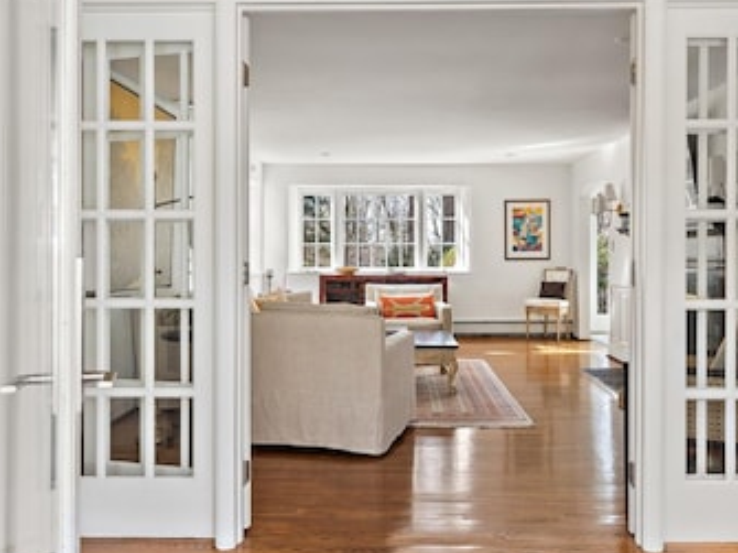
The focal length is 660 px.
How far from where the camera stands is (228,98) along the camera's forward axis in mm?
2582

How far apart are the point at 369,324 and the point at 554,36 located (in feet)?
6.55

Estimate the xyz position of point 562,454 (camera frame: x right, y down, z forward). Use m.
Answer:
(1.08, 0.99, 3.61)

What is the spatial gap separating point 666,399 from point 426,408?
2.41m

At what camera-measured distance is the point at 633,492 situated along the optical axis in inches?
101

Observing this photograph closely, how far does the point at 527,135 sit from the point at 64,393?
20.8 feet

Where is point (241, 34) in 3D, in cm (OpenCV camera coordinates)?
(-49, -94, 262)

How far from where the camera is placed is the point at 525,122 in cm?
616

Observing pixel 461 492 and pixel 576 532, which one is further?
pixel 461 492

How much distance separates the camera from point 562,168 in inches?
346

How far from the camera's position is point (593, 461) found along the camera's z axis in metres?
3.48

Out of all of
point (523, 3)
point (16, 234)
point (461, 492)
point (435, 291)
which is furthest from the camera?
point (435, 291)

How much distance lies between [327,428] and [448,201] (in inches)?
225

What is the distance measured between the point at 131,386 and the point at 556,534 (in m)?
1.80

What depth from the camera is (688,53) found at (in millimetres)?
2485

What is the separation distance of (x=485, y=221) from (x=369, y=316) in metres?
5.48

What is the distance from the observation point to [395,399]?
3957mm

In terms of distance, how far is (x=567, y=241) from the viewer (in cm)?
875

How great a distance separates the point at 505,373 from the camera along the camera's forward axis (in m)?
6.03

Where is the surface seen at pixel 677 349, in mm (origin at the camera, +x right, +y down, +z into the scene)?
(1187, 280, 2482)

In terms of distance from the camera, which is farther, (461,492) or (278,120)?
(278,120)

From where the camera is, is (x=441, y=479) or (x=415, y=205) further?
(x=415, y=205)

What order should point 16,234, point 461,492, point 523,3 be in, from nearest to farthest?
1. point 16,234
2. point 523,3
3. point 461,492
